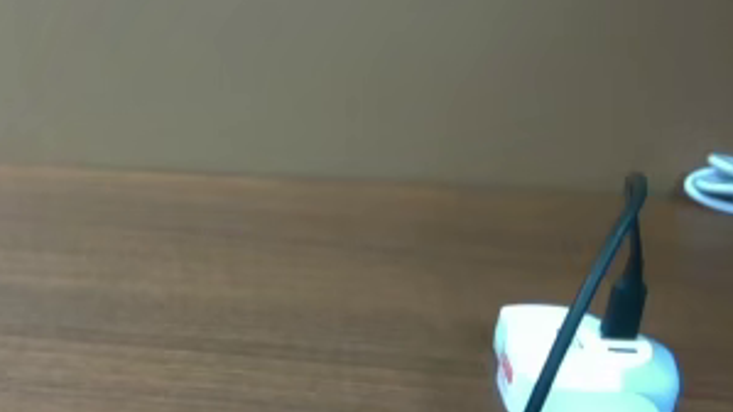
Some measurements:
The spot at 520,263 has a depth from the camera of 55.2 cm.
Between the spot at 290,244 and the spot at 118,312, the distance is 13.7 cm.
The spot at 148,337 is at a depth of 42.8 cm.
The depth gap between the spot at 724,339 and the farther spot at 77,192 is 8.5 cm.
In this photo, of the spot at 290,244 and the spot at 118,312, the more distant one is the spot at 290,244.
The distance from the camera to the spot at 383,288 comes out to 50.3 cm.
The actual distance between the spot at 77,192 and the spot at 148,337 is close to 20.0 cm.
